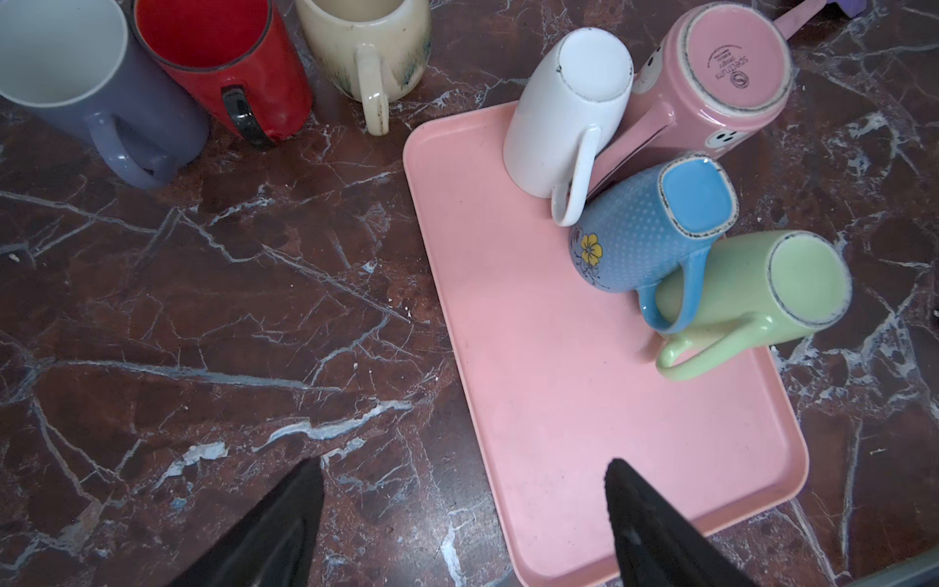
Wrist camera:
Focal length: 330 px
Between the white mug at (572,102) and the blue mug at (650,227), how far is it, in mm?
90

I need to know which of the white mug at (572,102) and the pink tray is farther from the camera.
pink tray

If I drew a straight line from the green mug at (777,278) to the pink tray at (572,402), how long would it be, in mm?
161

